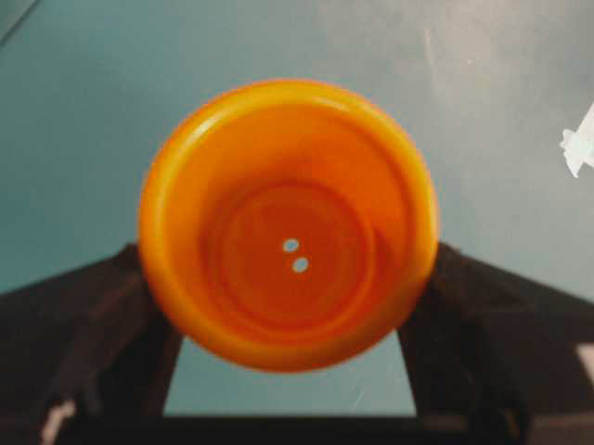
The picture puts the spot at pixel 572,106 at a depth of 32.6 centimeters.
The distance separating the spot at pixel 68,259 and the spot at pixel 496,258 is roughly 22.0 centimeters.
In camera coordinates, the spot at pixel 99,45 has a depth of 32.0 centimeters.
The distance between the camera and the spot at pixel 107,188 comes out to 30.5 centimeters.
